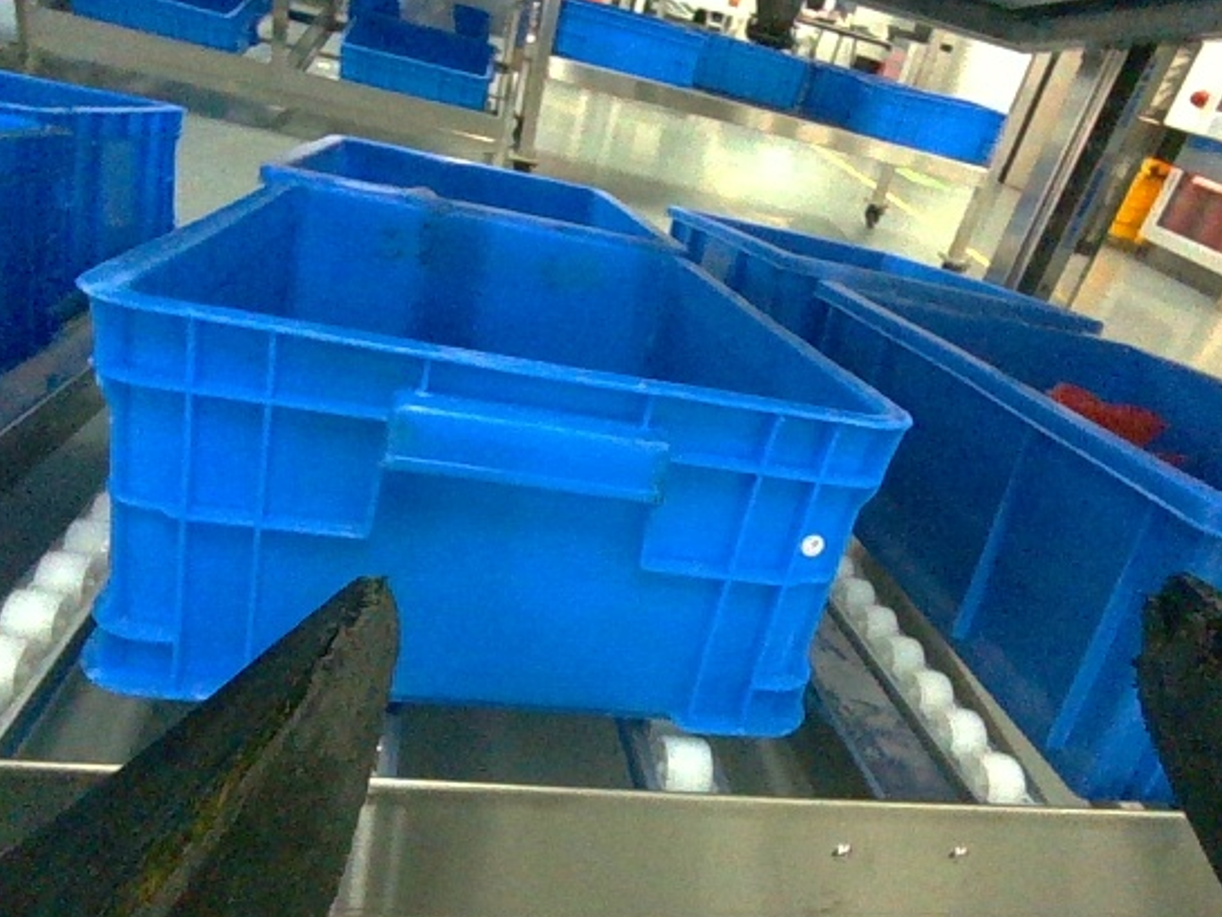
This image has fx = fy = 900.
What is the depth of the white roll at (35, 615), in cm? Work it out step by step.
Actual size ≈ 2.7 cm
Edges: (6, 602), (63, 628)
Size in pixels = √((63 − 6)² + (628 − 602)²) = 63 px
Depth = focal length × actual size ÷ size in pixels = 900 × 2.7 ÷ 63 = 38.6 cm
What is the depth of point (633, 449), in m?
0.338
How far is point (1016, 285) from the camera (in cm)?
113.8
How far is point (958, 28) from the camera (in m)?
1.124
